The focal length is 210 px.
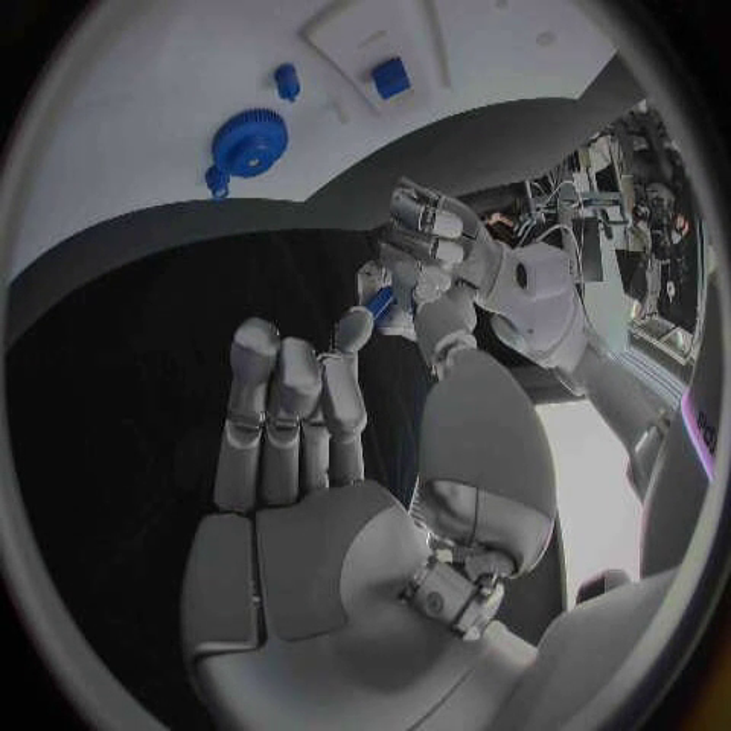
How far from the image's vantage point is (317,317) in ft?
2.997

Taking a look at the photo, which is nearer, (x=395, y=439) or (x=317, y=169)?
(x=317, y=169)

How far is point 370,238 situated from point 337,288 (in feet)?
1.898

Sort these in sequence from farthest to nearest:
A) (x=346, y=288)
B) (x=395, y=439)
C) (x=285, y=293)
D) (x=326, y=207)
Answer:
(x=395, y=439) > (x=346, y=288) > (x=285, y=293) > (x=326, y=207)

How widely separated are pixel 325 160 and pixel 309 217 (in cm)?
19.1

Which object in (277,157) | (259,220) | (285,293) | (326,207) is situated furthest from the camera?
(285,293)

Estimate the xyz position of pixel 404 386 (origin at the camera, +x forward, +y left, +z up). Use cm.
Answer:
(170.6, -37.4, -13.9)

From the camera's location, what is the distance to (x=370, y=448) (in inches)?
48.48

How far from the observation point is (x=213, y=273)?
1.727 ft

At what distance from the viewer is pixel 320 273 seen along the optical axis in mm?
944

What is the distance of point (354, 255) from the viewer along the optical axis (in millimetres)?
1199

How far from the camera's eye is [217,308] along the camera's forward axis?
54.2 centimetres

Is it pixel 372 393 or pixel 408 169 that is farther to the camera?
pixel 372 393

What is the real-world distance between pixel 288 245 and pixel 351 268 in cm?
45.1

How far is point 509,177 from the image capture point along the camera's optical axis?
365mm

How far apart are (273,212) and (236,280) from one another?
0.423 metres

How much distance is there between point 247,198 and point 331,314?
2.592ft

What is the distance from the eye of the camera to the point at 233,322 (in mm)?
589

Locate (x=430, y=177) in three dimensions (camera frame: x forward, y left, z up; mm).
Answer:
(341, -144, 309)

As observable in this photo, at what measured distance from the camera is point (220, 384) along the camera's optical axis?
544 mm

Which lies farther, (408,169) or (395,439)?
(395,439)

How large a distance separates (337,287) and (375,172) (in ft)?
2.576

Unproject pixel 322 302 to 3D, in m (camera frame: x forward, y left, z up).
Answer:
(0.942, 0.177, 0.237)
